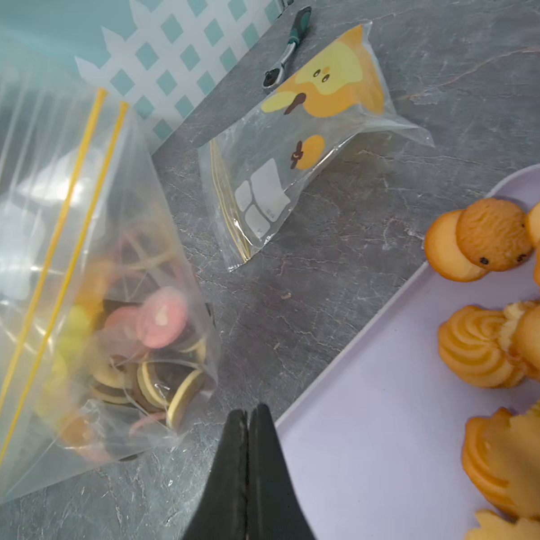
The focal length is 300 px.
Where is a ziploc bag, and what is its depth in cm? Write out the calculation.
Position in the image: (265, 158)
Edges: (207, 202), (388, 89)
Apparent span = √((388 - 207)² + (202 - 89)²) = 213 px
True span ≈ 20.5 cm
Depth = focal length · true span / apparent span = 300 · 20.5 / 213 = 28.9 cm
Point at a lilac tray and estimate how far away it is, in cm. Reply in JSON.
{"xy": [373, 428], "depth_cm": 18.1}
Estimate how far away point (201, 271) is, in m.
0.330
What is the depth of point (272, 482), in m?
0.066
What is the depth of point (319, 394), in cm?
20.4
